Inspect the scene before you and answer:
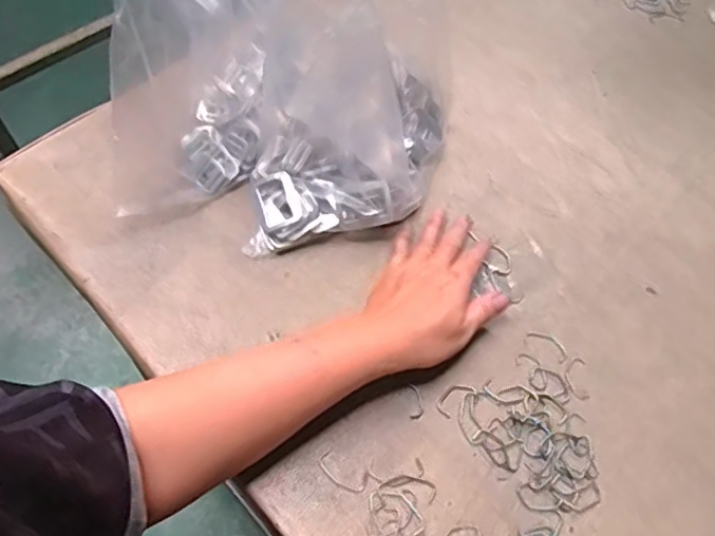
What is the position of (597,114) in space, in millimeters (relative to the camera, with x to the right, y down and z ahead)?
(252, -163, 652)

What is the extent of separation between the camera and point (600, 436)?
49.2 cm

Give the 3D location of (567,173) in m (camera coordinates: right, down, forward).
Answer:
(0.204, -0.093, 0.607)

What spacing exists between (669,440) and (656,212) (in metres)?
0.213

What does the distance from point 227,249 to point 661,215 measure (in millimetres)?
404

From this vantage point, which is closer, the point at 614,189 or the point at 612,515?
the point at 612,515

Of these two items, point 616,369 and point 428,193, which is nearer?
point 616,369

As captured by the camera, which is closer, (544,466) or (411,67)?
(544,466)

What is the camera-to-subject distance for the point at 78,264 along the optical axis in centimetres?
52.4

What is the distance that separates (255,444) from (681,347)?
360 millimetres

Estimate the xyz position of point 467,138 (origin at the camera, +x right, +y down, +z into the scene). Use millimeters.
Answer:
(108, -129, 614)

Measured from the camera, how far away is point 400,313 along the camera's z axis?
472mm

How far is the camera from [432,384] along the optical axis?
504mm

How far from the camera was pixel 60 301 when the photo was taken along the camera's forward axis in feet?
4.850

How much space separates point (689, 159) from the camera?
2.059ft

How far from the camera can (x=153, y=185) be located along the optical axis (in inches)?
21.90

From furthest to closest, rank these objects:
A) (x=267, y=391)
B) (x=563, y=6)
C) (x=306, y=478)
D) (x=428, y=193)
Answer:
1. (x=563, y=6)
2. (x=428, y=193)
3. (x=306, y=478)
4. (x=267, y=391)

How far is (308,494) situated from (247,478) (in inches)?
1.78

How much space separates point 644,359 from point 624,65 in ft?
1.164

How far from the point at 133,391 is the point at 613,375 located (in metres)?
0.365

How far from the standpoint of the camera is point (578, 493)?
18.54 inches

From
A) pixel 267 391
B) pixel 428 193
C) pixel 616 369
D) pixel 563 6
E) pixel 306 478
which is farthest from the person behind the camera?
pixel 563 6

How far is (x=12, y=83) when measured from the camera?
129.2cm
